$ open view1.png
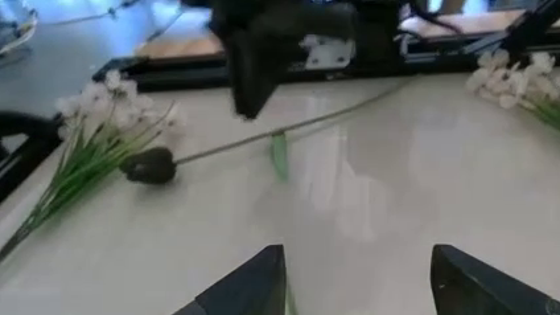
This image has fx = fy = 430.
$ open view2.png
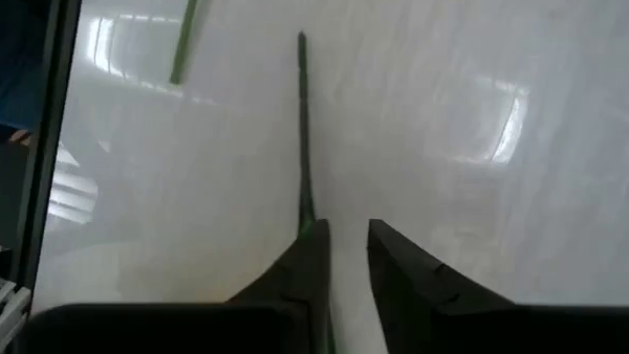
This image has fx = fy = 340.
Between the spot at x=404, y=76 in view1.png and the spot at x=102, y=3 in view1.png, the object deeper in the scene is the spot at x=102, y=3 in view1.png.
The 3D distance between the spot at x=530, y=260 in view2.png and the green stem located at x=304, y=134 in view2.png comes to 12.7 centimeters.
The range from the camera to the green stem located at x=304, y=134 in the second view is 17.8 centimeters.
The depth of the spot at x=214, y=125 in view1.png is 49.8 centimeters.
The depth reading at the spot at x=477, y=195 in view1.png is 33.7 centimeters.
